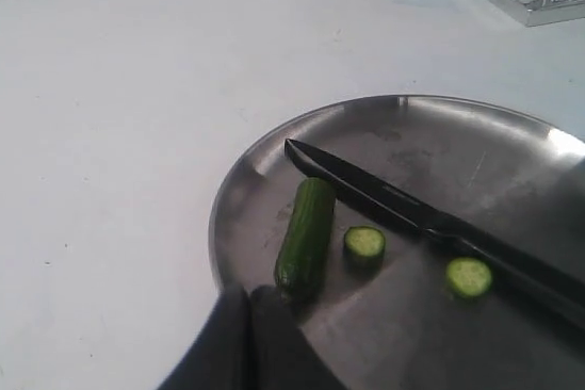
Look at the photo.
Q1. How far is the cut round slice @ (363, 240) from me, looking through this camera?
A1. Roughly 29.3 cm

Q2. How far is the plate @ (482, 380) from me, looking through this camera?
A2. Roughly 23.1 cm

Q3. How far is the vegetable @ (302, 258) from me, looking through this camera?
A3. Roughly 27.3 cm

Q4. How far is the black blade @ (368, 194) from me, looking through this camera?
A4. Roughly 32.4 cm

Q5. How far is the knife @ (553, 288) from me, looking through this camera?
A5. Roughly 26.0 cm

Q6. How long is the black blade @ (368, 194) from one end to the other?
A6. Roughly 10.5 cm

